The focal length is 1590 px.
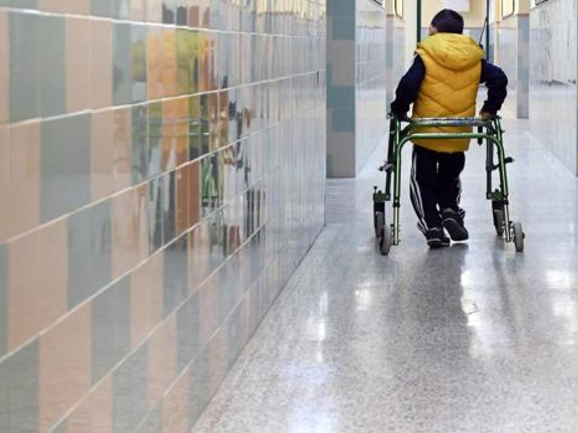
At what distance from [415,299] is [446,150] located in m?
1.94

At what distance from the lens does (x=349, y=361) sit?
200 inches

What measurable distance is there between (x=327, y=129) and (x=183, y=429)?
900cm

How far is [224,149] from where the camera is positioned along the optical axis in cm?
474

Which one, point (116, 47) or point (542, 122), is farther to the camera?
point (542, 122)

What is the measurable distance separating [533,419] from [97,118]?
1.76 metres

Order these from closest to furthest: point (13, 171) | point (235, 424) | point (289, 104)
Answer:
point (13, 171), point (235, 424), point (289, 104)

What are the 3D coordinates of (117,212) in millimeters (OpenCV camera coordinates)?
(-344, -8, 3201)

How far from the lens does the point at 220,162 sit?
4685 mm

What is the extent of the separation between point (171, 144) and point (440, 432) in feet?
3.39

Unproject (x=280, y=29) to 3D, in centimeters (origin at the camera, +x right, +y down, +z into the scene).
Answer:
(-3, -75, 640)

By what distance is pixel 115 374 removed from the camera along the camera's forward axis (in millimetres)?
3178

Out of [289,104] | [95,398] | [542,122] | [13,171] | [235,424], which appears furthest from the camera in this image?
[542,122]

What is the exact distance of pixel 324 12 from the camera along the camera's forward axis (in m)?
8.79

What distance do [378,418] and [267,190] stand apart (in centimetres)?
192

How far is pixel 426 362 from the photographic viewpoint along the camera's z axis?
507 cm

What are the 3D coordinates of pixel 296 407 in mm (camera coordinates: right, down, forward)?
(20, 528, 4403)

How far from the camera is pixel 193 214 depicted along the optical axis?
4181 mm

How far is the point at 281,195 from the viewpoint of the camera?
21.7 feet

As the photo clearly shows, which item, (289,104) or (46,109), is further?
(289,104)

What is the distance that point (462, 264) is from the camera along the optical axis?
7.52 meters

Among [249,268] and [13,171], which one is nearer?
[13,171]

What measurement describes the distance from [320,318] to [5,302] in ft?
12.0
